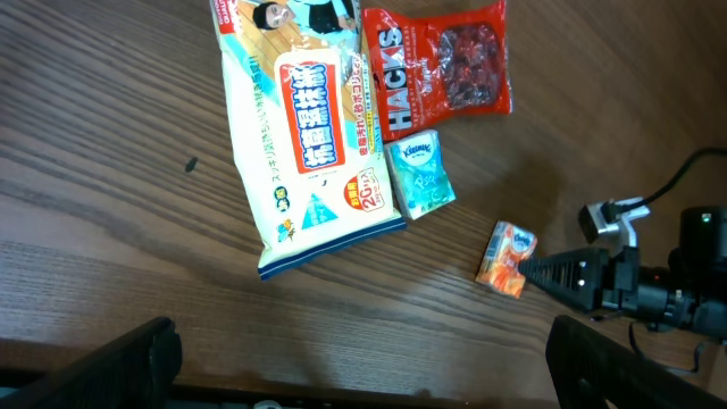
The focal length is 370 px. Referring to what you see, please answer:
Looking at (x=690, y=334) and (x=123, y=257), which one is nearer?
(x=123, y=257)

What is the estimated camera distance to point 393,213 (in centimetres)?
33.3

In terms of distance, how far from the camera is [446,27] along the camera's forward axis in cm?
33.7

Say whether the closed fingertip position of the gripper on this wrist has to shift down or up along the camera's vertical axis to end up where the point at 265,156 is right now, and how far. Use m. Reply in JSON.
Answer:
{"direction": "up", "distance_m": 0.071}

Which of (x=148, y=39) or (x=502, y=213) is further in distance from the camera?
(x=502, y=213)

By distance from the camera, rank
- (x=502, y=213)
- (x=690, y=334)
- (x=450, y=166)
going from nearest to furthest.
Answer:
1. (x=450, y=166)
2. (x=502, y=213)
3. (x=690, y=334)

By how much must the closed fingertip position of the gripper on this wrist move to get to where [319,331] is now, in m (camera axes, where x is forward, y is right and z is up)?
(0.248, -0.041, -0.083)

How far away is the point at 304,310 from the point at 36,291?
19.3 centimetres

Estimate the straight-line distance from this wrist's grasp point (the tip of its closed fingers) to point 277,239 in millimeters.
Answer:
205

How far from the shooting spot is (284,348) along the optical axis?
1.081 ft

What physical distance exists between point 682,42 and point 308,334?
68.2 centimetres

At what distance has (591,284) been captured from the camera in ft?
1.22

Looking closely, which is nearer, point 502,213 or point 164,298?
point 164,298

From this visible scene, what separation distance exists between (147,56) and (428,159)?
23.8 centimetres

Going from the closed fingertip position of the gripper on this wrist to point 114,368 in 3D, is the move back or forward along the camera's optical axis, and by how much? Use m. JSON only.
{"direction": "back", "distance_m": 0.023}

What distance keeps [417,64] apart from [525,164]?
19.4 cm

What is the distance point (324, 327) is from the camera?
0.34m

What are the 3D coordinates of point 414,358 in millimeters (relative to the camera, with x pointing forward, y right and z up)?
(394, 53, -164)

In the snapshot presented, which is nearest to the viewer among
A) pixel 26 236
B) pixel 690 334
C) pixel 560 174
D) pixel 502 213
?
pixel 26 236

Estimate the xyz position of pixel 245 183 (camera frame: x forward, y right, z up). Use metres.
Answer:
(0.279, -0.090, 0.017)

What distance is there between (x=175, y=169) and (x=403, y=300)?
0.801 ft

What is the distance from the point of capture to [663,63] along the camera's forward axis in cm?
54.1

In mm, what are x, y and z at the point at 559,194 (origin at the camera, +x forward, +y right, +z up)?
(468, 249, 14)

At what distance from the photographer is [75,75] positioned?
0.24 meters

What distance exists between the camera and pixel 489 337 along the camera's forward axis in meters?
0.44

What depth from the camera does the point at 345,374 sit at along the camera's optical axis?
0.36 meters

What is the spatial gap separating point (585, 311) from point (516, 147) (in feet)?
0.63
